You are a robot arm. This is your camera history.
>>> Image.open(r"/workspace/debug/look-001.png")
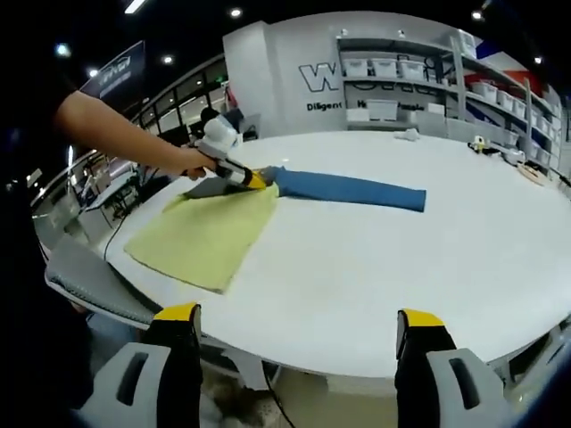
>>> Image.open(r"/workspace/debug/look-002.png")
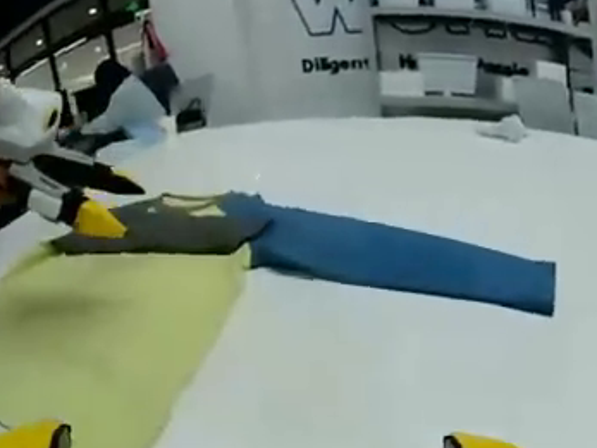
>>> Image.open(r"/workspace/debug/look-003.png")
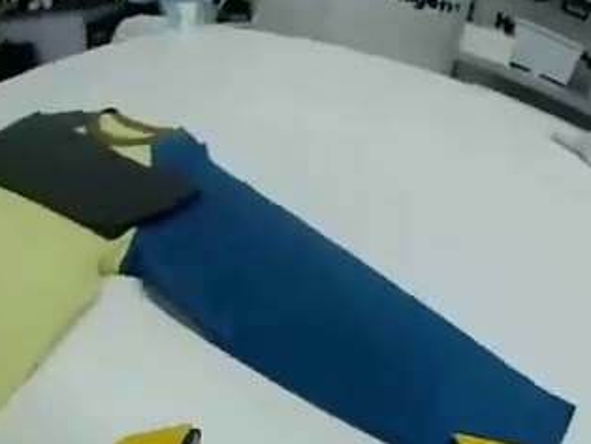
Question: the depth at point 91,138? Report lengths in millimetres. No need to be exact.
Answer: 404 mm.

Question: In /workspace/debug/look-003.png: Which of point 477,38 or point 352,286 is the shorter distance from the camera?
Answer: Point 352,286.

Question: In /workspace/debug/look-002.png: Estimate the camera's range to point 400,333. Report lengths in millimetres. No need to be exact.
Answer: 255 mm.

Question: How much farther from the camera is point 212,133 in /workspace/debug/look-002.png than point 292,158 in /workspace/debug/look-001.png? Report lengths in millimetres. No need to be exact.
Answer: 493 mm.

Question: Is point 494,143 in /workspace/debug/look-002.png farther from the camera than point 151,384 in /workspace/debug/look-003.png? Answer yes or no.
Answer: Yes.

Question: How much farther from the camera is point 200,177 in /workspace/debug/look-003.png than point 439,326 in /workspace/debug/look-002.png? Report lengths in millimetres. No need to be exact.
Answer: 97 mm.

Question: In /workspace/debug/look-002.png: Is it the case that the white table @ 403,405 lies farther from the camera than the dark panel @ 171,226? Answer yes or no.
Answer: No.

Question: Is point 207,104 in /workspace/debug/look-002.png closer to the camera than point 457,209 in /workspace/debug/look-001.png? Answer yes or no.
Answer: No.

